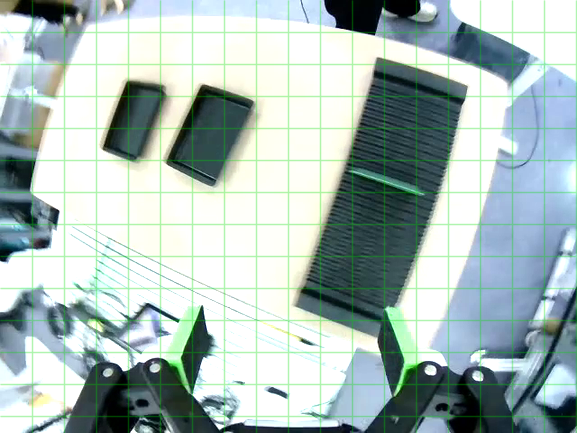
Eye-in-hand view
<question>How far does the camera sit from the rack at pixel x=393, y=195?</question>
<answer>approximately 55.2 cm</answer>
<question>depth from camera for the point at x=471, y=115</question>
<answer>approximately 52.6 cm</answer>
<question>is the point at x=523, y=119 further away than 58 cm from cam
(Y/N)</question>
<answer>Y</answer>
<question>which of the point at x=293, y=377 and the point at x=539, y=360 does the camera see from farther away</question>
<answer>the point at x=539, y=360</answer>
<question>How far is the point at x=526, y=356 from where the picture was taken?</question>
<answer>approximately 117.2 cm</answer>
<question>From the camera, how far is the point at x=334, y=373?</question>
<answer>approximately 72.5 cm</answer>
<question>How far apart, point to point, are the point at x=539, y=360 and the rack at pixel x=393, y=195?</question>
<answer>approximately 131.1 cm</answer>
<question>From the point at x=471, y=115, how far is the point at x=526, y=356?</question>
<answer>approximately 133.9 cm</answer>
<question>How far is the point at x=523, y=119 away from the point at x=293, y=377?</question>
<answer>approximately 157.4 cm</answer>
